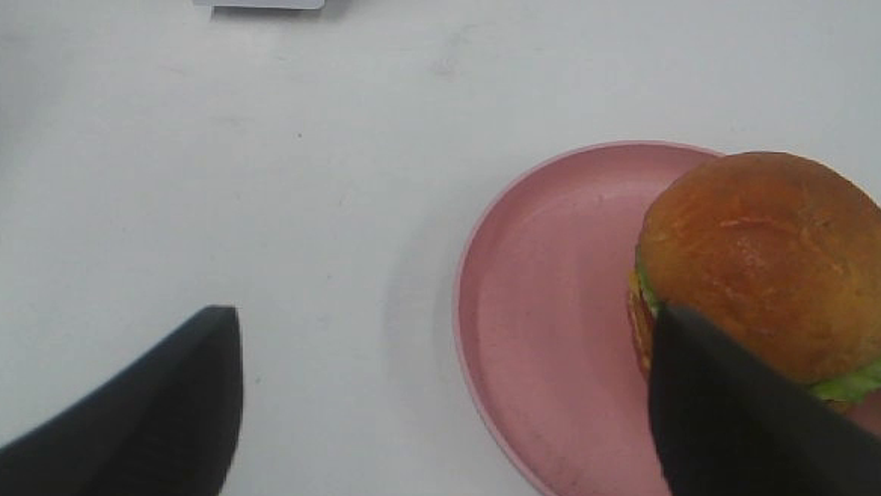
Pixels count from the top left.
Q1. How far forward along the tool axis does the pink plate seen at column 548, row 341 sit relative to the gripper's fingertips?
Options: 0.21 m | 0.13 m
A1. 0.21 m

Q2. how much do we shift the wrist sideways to center the fingers on the pink plate seen at column 548, row 341
Options: 0.05 m right | 0.05 m left
A2. 0.05 m right

Q3. How far must I translate sideways so my jaws align with the burger seen at column 774, row 267?
Options: 0.13 m right | 0.13 m left
A3. 0.13 m right

Q4. In the approach direction, what's the distance between the fingertips and the burger seen at column 774, row 267?
Options: 0.08 m | 0.15 m | 0.31 m | 0.64 m
A4. 0.15 m

